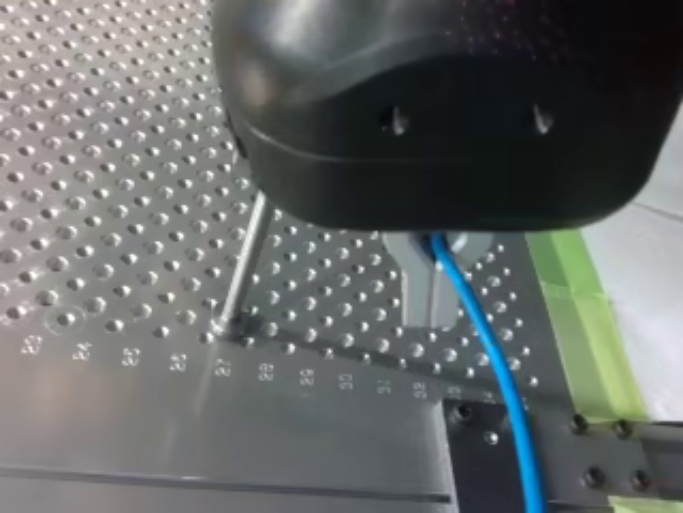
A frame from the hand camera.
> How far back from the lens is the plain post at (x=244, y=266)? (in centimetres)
About 28.3 cm
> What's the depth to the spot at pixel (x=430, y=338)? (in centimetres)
About 35.7 cm
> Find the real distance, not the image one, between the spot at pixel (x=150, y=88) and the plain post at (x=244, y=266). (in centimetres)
About 18.6 cm
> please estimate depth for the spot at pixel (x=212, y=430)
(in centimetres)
About 28.2 cm
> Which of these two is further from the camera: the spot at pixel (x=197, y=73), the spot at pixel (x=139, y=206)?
The spot at pixel (x=197, y=73)
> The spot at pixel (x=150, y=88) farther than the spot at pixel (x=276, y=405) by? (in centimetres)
About 11.6 cm
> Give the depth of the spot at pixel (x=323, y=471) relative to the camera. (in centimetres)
About 28.5 cm
